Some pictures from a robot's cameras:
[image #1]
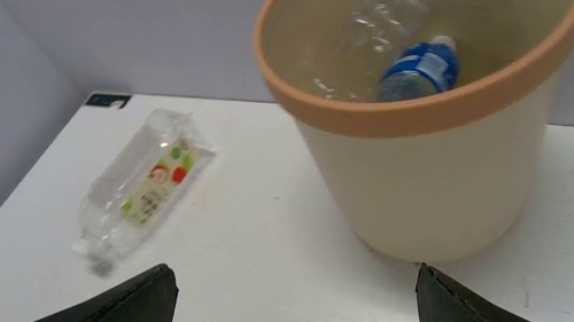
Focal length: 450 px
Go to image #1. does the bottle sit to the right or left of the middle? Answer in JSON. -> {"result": "right"}
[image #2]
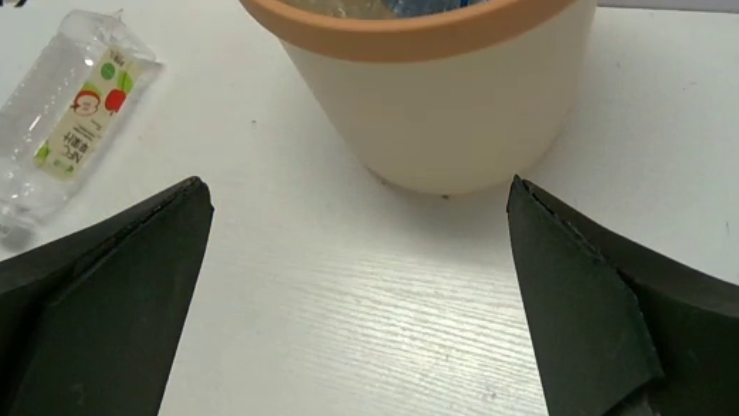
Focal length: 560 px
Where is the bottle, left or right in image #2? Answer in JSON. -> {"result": "left"}
